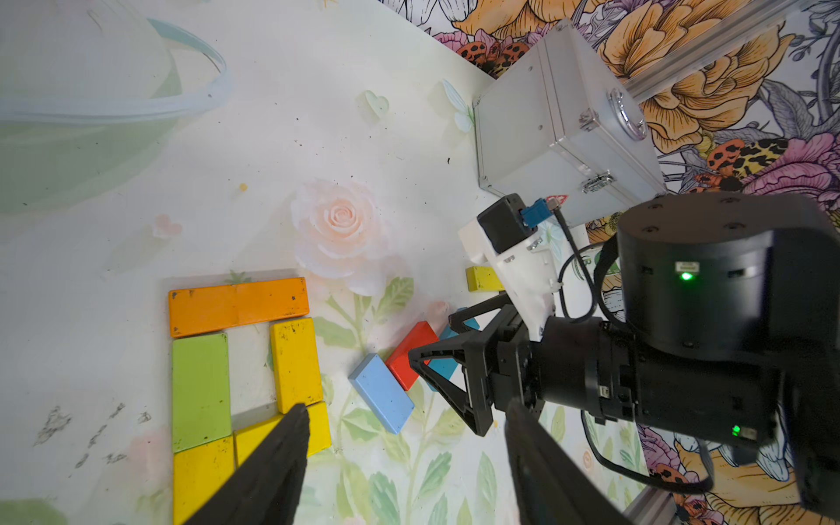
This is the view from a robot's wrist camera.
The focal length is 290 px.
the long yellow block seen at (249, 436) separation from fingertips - 0.155 m
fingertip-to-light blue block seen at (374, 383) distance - 0.164 m
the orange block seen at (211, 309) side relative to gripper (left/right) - left
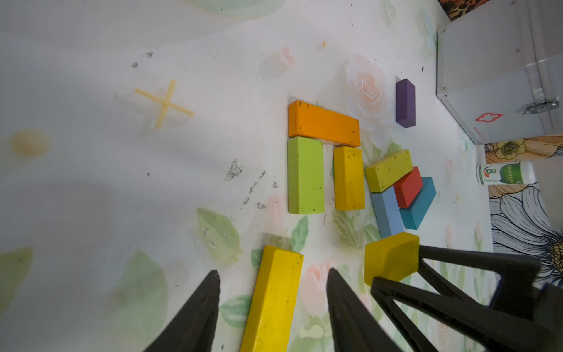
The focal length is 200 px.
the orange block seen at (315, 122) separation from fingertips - 0.127 m
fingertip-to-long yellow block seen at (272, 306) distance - 0.057 m
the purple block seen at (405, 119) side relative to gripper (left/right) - right
